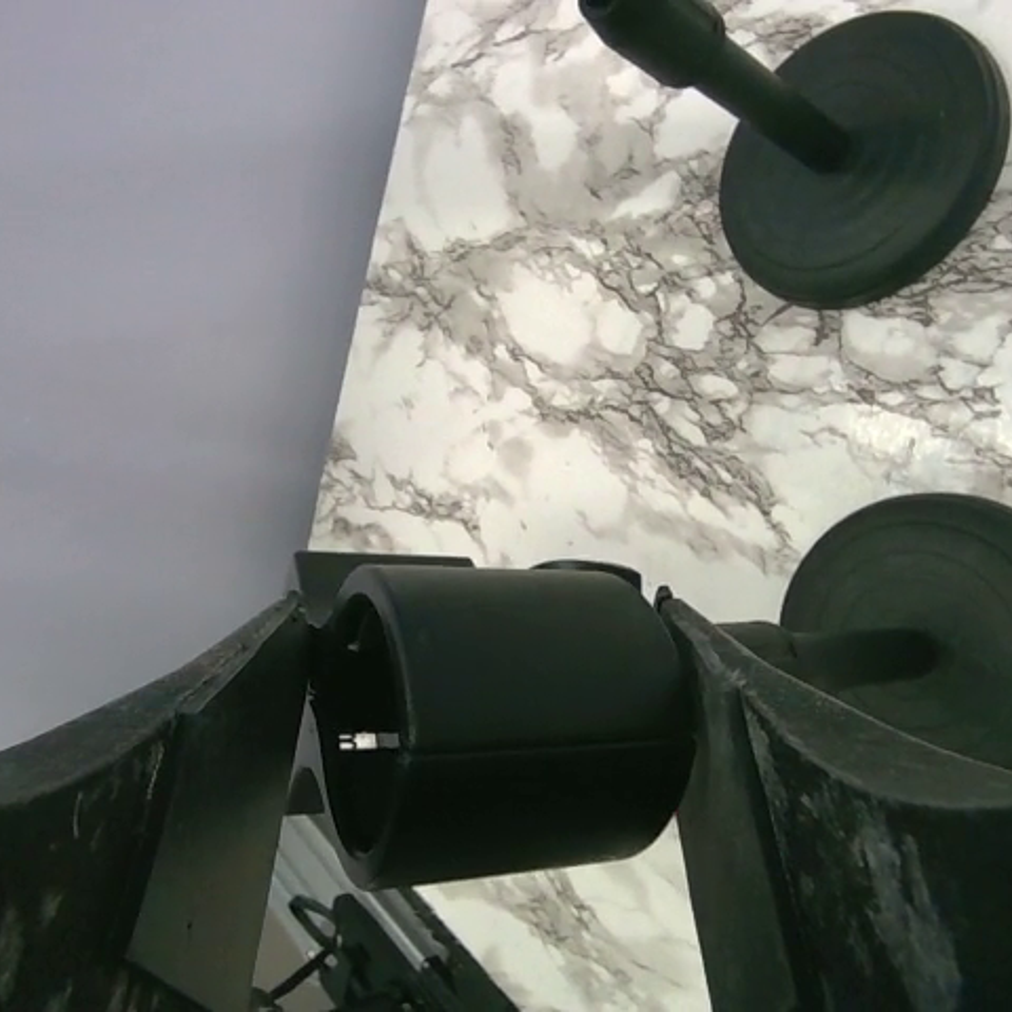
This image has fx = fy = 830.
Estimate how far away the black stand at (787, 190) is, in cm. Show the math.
Actual size ≈ 9.6 cm
Edge pixels: (781, 296), (795, 53)
Size in the image = √((795 - 781)² + (296 - 53)²) = 243 px
Depth = focal length × actual size / size in the image = 830 × 9.6 / 243 = 32.8 cm
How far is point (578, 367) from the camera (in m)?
0.427
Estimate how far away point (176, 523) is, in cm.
60.1
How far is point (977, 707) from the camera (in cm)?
26.8
